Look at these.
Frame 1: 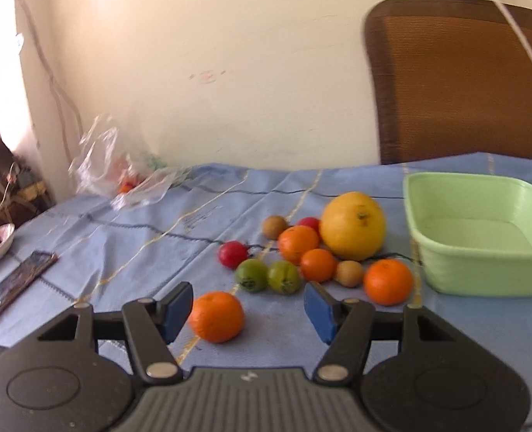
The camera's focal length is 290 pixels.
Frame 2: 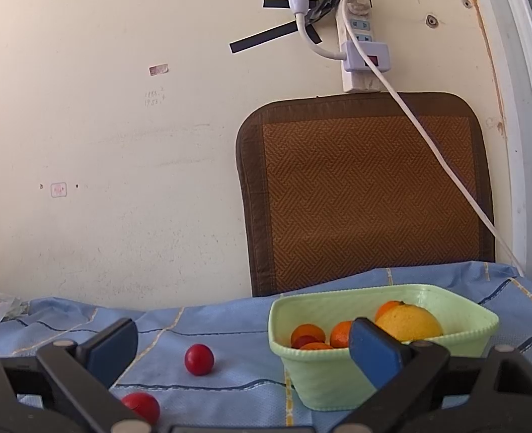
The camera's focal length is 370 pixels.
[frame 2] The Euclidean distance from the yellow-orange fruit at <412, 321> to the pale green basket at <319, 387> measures 9 cm.
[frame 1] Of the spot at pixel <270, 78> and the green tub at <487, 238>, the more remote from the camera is the spot at pixel <270, 78>.
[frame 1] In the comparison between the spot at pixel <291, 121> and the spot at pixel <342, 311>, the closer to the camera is the spot at pixel <342, 311>.
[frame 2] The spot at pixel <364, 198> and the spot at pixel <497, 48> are 36 cm apart.
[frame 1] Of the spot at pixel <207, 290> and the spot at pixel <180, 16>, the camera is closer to the spot at pixel <207, 290>.
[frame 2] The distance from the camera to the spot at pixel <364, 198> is 52 cm.
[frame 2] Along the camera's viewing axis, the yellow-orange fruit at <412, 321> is 26 cm out.
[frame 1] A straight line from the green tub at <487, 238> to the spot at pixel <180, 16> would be 65 cm long.
